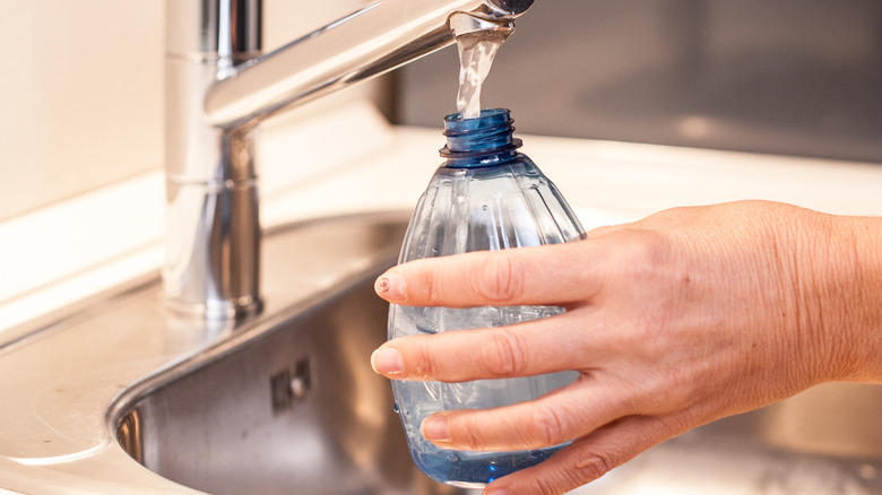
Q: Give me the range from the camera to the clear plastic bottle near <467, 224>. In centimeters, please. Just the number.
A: 67.3
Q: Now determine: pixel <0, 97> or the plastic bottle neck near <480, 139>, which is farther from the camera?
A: pixel <0, 97>
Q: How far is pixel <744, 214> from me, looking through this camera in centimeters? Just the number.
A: 67.5
